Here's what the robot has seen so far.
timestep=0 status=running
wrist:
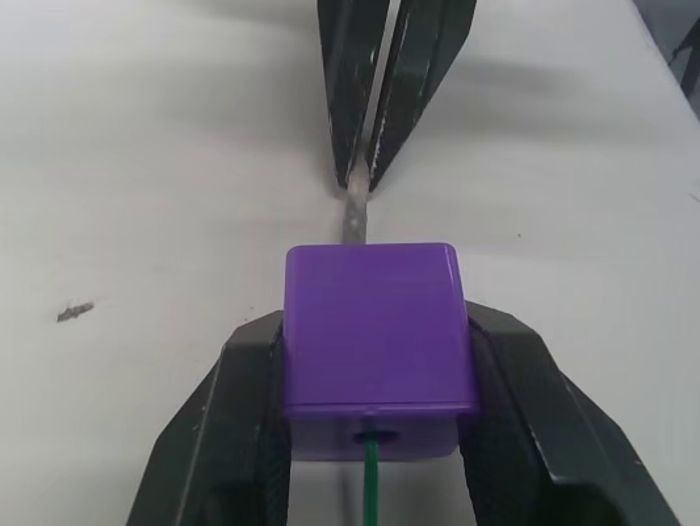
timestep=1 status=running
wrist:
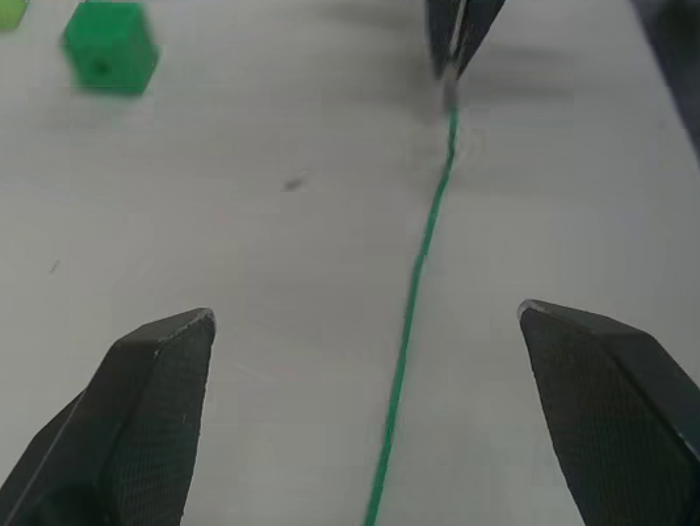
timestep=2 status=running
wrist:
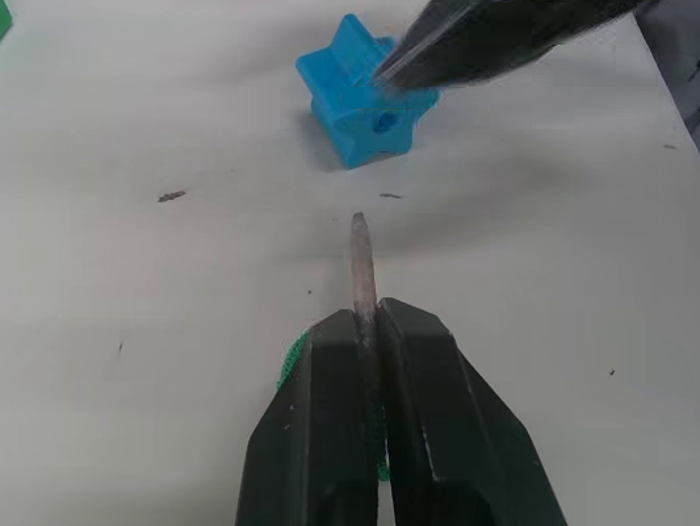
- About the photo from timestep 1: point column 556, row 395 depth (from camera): 3.5 inches
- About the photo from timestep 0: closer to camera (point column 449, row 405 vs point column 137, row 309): point column 449, row 405
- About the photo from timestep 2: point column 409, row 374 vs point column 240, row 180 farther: point column 240, row 180
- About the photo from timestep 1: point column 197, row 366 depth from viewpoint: 3.6 inches
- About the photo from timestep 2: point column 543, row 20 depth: 3.7 inches
